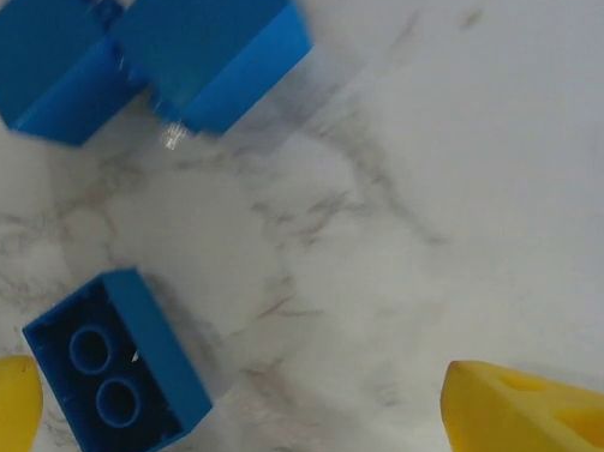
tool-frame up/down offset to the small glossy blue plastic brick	32 mm down
